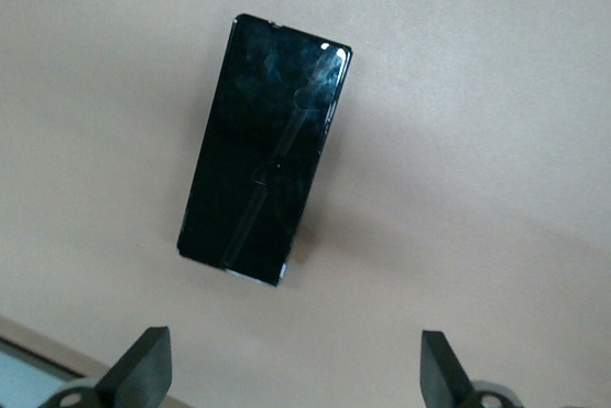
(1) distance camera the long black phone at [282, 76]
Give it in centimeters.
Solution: Roughly 23 centimeters.
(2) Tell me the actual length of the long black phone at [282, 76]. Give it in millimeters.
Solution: Roughly 147 millimeters.
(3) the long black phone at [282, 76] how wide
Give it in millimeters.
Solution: The long black phone at [282, 76]: about 66 millimeters.
